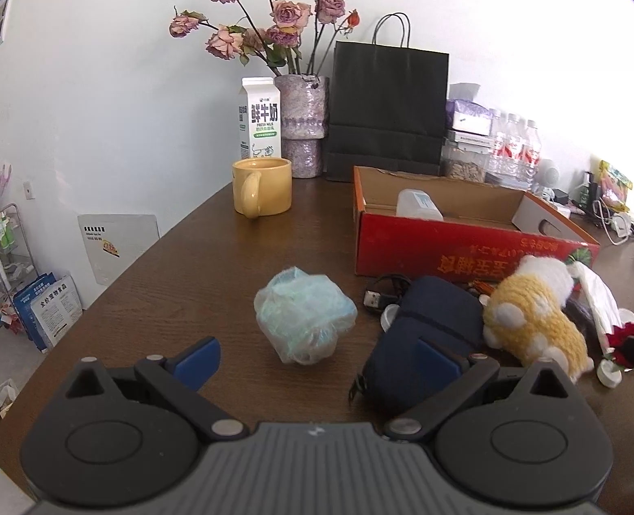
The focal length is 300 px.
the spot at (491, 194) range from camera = 46.8 cm
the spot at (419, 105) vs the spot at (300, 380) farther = the spot at (419, 105)
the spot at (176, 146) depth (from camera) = 77.9 cm
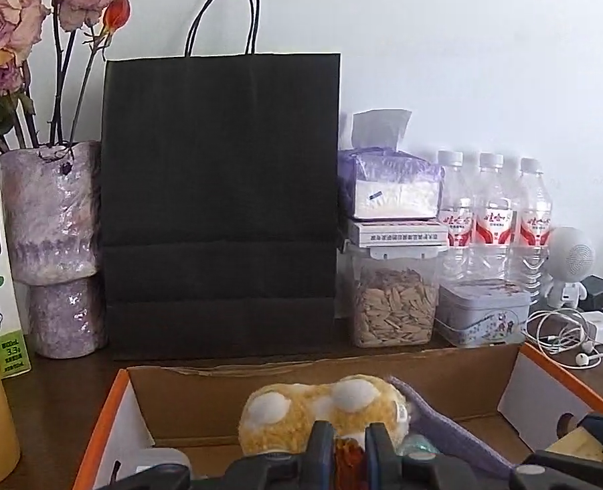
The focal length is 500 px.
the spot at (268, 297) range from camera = 53.7 cm
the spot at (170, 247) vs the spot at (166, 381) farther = the spot at (170, 247)
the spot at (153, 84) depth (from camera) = 49.6 cm
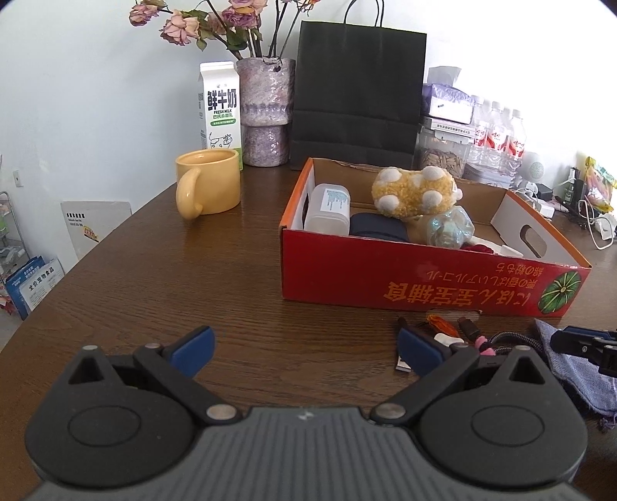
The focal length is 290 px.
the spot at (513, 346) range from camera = 20.2 cm
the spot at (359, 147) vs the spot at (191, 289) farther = the spot at (359, 147)
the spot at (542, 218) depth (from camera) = 28.9 cm
